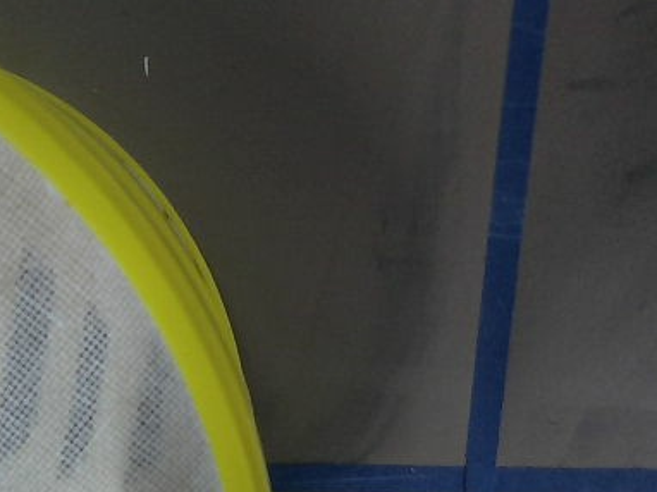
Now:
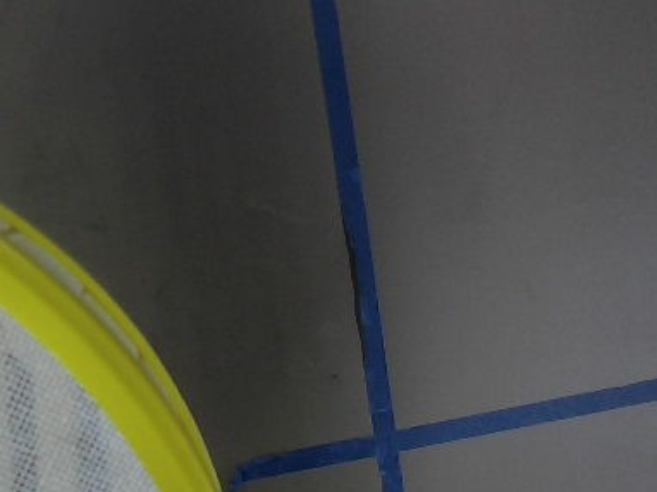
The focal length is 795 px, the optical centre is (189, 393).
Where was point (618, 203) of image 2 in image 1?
out of view
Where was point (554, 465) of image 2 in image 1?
out of view
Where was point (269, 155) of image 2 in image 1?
out of view
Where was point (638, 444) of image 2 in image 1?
out of view
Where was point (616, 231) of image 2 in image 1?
out of view
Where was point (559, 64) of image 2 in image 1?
out of view
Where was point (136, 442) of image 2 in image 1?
moved
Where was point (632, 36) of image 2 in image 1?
out of view
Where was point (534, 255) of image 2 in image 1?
out of view
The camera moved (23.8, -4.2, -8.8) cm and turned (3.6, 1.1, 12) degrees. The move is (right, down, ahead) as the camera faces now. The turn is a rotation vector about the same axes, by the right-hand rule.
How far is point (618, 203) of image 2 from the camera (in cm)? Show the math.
Match in image 1: out of view, so can't triangulate
Depth ≈ 33.8 cm
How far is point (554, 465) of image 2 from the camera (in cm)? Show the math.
Match in image 1: out of view, so can't triangulate
Depth ≈ 35.7 cm
